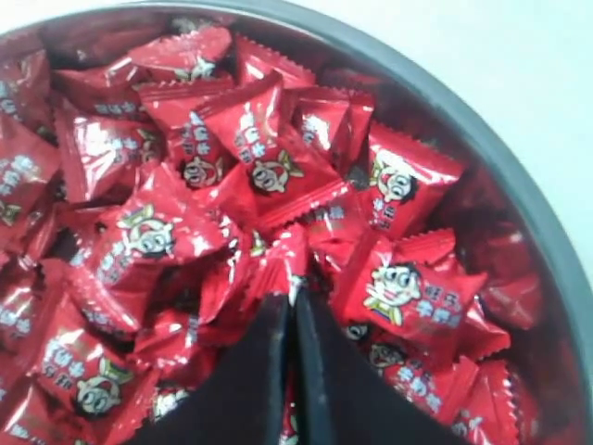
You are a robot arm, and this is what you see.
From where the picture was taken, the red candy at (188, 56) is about 14.0 centimeters away.
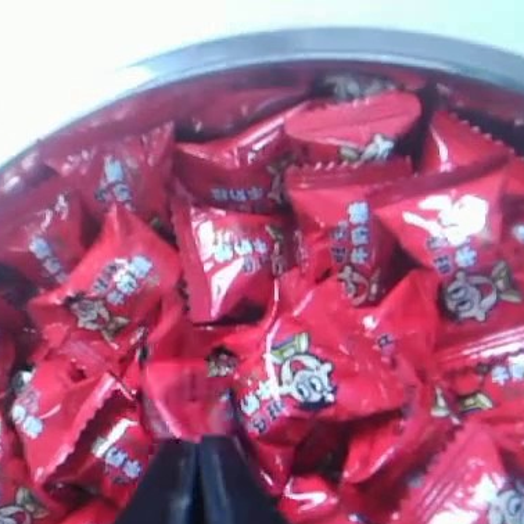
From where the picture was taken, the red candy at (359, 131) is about 15.5 centimeters away.
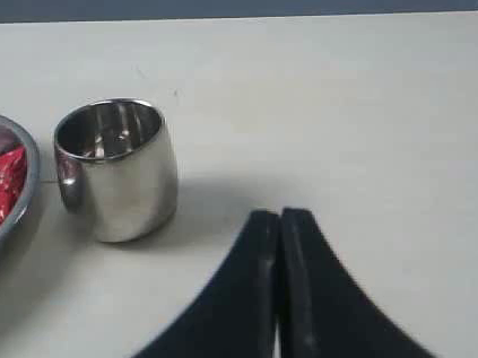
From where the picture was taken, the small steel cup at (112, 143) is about 38.3 centimeters away.
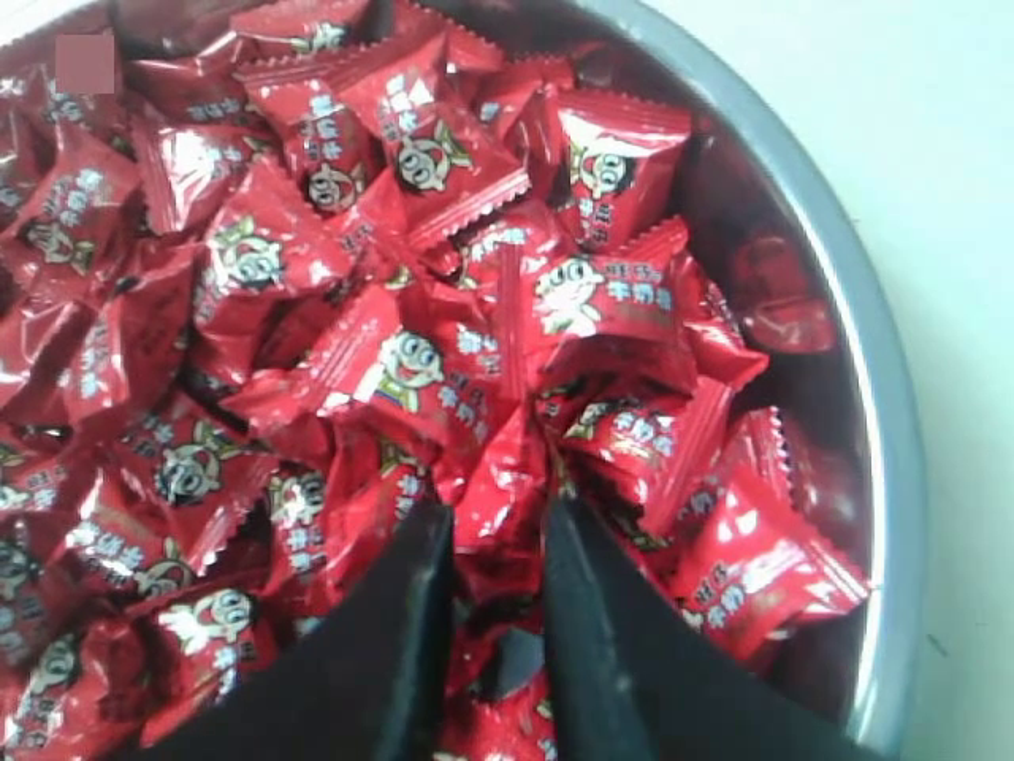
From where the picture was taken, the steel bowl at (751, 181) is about 14.8 centimeters away.
